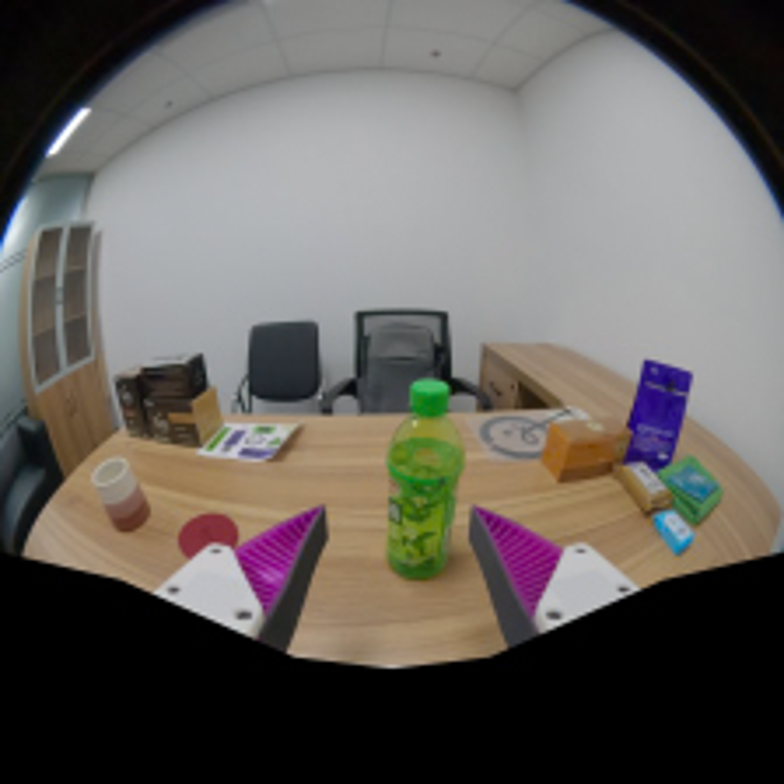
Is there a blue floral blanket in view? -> no
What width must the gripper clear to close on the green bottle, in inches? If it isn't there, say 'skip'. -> approx. 2.1 inches
